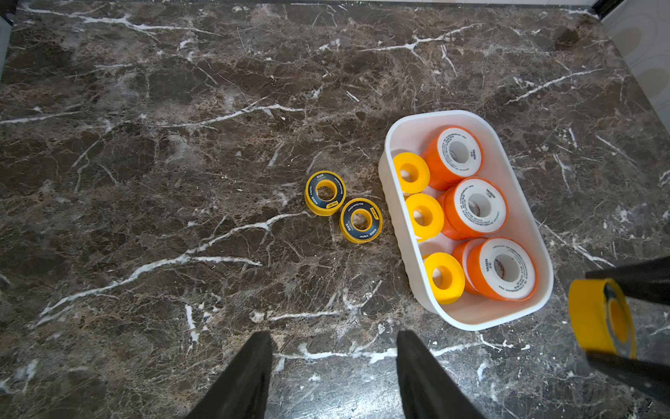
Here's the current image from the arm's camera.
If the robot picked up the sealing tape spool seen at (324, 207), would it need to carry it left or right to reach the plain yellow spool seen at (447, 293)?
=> Right.
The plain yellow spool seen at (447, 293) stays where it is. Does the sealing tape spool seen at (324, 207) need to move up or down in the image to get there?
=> Down.
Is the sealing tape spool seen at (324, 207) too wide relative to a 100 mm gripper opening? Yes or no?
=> No.
